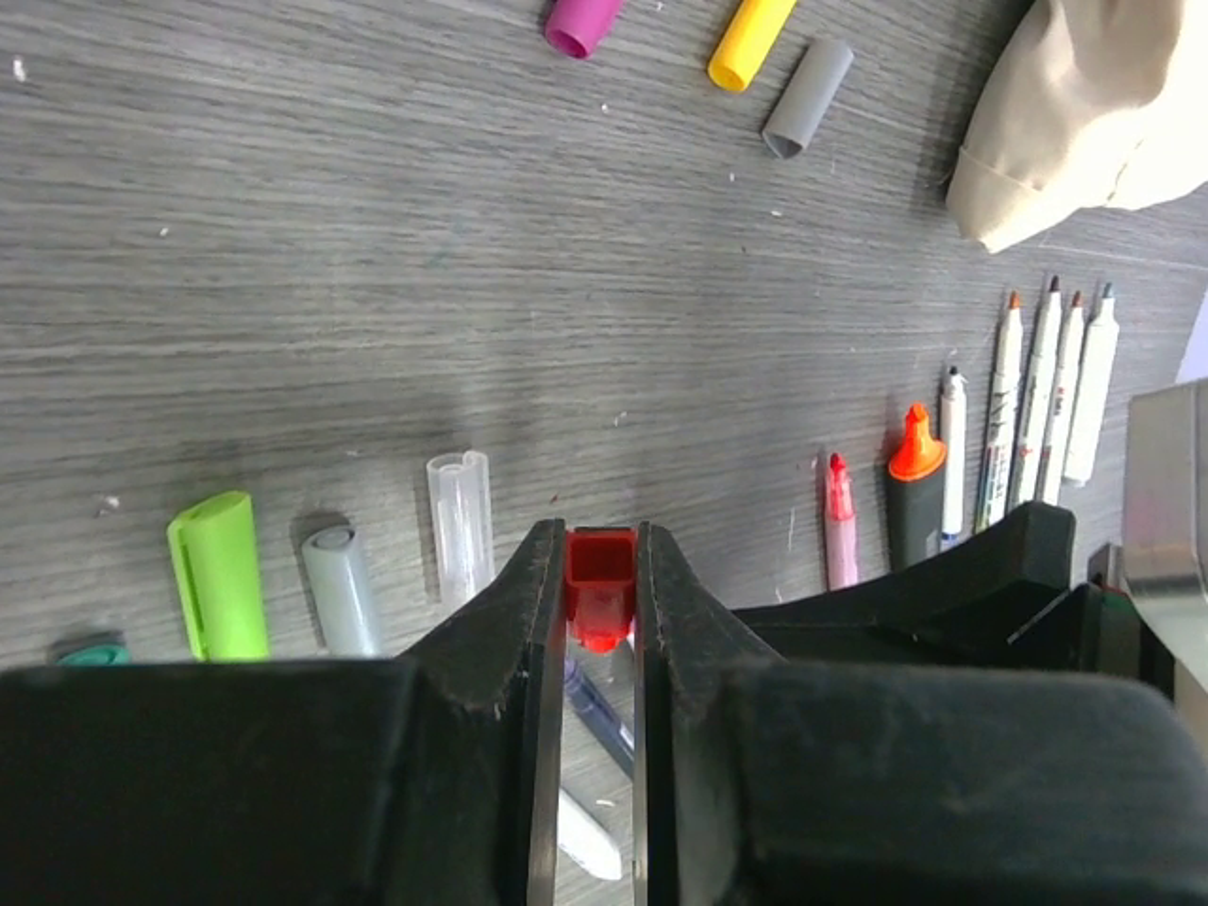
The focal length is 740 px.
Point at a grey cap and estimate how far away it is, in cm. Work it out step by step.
Location: (789, 127)
Edges: (776, 155), (837, 40)
Size in the image = √((837 − 776)² + (155 − 40)²) = 130 px
Actual size ≈ 3.3 cm
Depth = focal length × actual size / size in the image = 740 × 3.3 / 130 = 18.8 cm
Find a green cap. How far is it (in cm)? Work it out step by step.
Location: (212, 536)
Edges: (177, 584), (258, 573)
Size in the image = √((258 − 177)² + (584 − 573)²) = 82 px
Actual size ≈ 1.5 cm
Depth = focal length × actual size / size in the image = 740 × 1.5 / 82 = 13.5 cm
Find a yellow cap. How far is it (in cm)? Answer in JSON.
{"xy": [731, 51], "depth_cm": 17.8}
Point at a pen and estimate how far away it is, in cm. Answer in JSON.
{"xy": [1005, 391], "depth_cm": 32.1}
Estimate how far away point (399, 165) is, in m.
0.147
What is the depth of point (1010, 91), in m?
0.231
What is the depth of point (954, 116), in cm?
25.1
